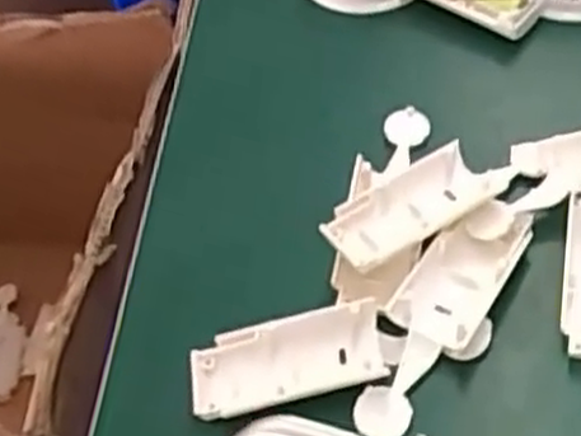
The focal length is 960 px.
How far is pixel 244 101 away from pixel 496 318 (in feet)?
0.73

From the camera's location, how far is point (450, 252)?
457 millimetres

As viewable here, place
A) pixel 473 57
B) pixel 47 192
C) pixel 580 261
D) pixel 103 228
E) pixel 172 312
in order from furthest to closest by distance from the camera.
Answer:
pixel 47 192 > pixel 172 312 > pixel 103 228 > pixel 473 57 > pixel 580 261

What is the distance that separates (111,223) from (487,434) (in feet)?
1.02

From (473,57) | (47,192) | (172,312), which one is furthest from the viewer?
(47,192)

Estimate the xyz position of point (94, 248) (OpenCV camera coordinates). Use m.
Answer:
(-0.120, 0.019, 0.622)

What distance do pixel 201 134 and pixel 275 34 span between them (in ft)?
0.27

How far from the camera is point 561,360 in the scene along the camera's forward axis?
43.0cm

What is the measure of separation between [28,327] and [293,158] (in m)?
0.63

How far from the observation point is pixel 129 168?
66.0 cm

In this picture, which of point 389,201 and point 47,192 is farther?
point 47,192

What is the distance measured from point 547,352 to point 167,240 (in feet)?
1.04

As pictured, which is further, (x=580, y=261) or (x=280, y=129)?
(x=280, y=129)

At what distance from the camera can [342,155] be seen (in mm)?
573

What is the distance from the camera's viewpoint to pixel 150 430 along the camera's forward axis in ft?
2.37

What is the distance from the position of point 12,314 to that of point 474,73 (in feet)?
2.43

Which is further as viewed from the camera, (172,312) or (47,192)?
(47,192)

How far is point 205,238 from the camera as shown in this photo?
2.174ft

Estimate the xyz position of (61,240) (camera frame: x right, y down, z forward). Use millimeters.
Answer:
(-272, 27, 1208)

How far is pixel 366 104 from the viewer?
0.54 meters

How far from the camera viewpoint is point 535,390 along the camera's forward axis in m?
0.42

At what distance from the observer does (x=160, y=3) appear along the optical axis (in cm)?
77.0

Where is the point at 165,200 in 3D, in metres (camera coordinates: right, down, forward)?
(-0.082, -0.012, 0.660)
